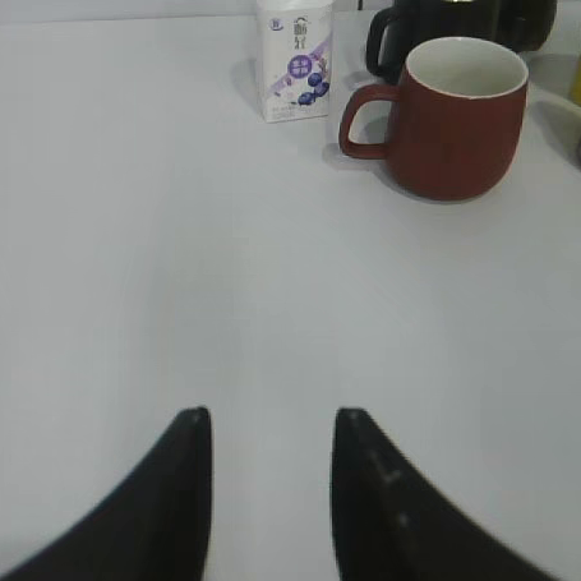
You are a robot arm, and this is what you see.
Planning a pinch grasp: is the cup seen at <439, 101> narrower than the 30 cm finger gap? yes
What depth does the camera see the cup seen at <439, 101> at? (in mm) 385 mm
